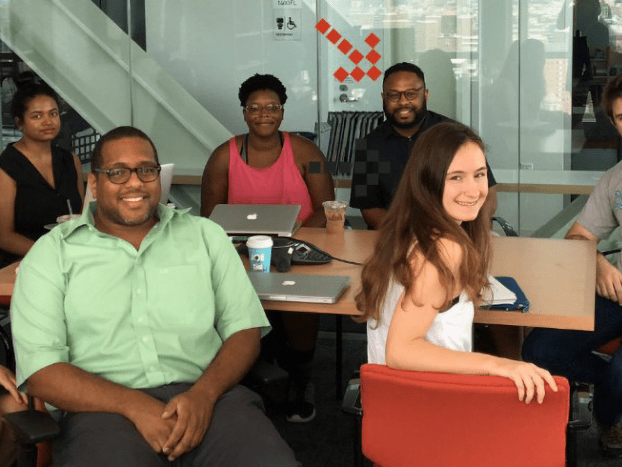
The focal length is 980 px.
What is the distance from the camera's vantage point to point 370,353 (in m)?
2.60

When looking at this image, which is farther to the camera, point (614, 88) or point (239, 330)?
point (614, 88)

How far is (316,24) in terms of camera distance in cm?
590

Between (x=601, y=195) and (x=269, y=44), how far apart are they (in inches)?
111

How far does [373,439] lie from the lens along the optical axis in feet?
6.79

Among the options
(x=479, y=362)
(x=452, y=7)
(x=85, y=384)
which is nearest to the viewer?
(x=479, y=362)

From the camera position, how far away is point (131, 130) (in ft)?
9.62

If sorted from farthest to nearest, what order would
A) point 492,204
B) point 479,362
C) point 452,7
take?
point 452,7, point 492,204, point 479,362

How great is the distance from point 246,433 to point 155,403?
0.26m

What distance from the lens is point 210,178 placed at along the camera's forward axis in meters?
4.59

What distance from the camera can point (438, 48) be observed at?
578cm

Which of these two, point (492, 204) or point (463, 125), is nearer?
point (463, 125)

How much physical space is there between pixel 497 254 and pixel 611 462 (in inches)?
33.9

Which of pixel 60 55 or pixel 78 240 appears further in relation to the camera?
pixel 60 55

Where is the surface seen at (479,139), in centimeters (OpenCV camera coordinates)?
(43, -24, 250)

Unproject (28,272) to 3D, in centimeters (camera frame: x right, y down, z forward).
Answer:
(-79, 11, 272)

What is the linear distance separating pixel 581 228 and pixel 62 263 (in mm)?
2055

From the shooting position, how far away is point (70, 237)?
281 cm

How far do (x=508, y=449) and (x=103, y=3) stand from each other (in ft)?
16.2

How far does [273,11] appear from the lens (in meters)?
5.95

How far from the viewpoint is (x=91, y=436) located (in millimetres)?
2478

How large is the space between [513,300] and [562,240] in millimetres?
936

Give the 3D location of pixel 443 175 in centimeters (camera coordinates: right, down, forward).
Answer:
(33, -14, 245)
